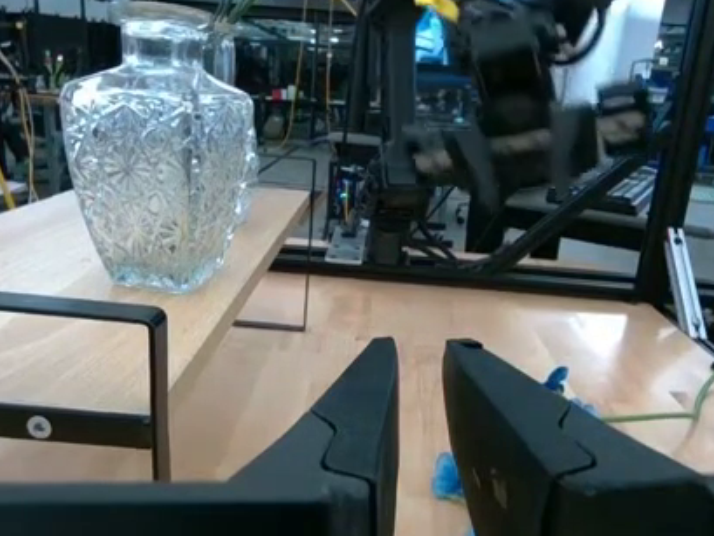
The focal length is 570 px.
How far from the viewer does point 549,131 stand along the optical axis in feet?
1.351

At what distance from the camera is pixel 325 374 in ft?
1.712

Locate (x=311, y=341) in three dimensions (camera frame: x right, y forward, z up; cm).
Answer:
(-4.6, 58.3, -7.5)

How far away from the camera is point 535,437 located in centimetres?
6.7

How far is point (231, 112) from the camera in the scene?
27.2 cm

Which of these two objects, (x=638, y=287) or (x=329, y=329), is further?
(x=638, y=287)

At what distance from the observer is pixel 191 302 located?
0.266 meters

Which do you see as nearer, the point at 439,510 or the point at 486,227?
the point at 439,510

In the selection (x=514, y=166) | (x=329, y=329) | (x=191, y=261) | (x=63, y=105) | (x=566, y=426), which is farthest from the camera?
(x=329, y=329)

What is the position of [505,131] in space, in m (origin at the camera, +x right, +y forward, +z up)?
(0.114, 0.428, 0.104)

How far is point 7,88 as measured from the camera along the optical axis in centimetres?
421.8

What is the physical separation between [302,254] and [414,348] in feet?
0.897

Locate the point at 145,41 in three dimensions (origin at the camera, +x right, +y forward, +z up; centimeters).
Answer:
(-9.6, 25.5, 10.3)

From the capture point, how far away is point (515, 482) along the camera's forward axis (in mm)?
70

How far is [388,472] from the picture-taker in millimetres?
74

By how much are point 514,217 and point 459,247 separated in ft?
0.399

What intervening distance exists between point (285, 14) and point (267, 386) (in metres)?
3.924

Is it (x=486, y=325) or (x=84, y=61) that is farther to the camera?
(x=84, y=61)

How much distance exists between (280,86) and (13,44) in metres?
2.072

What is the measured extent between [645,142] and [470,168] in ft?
0.431

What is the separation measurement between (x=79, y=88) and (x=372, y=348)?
21.2 cm

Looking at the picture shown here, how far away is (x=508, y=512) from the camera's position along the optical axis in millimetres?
73

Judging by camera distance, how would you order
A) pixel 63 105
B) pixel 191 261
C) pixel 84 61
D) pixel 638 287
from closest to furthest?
pixel 63 105 → pixel 191 261 → pixel 638 287 → pixel 84 61
